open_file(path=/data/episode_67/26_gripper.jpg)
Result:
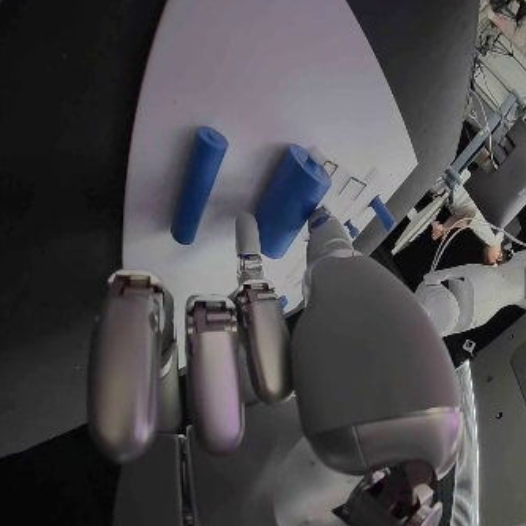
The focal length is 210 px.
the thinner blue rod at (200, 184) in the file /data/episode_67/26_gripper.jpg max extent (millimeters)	49
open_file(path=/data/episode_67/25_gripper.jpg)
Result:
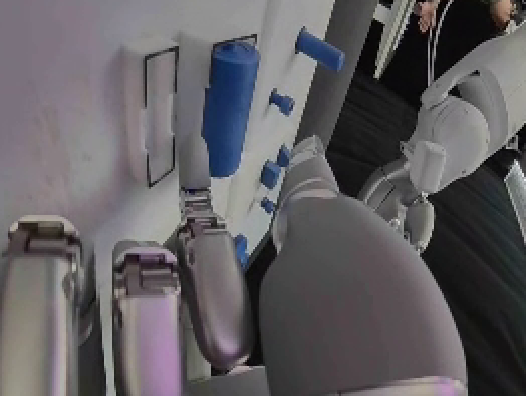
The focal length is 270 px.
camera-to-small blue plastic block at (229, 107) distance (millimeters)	126
